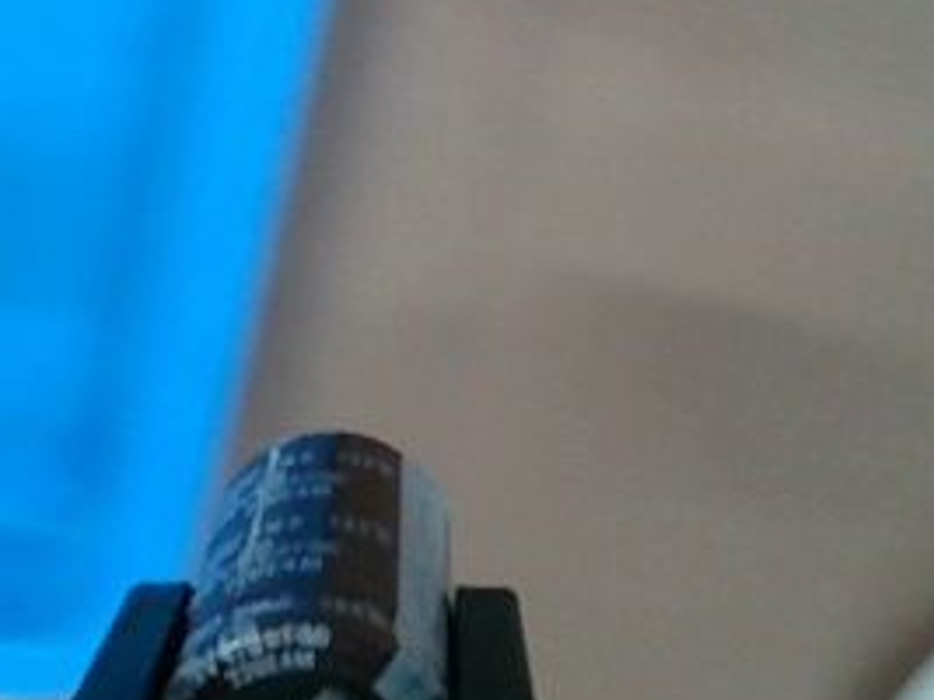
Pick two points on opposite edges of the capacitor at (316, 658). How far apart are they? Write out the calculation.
Actual size: about 2.6 cm
Endpoints: (180, 658), (446, 658)
Size in pixels = 446 - 180 = 266 px
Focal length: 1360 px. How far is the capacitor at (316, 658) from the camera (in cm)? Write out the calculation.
Distance from the camera = focal length * actual size / size in pixels = 1360 * 2.6 / 266 = 13.3 cm
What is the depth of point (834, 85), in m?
0.274
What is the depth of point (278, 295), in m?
0.290
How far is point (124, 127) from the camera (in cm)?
28.0
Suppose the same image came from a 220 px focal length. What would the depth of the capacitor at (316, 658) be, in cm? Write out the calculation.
Distance from the camera = focal length * actual size / size in pixels = 220 * 2.6 / 266 = 2.2 cm
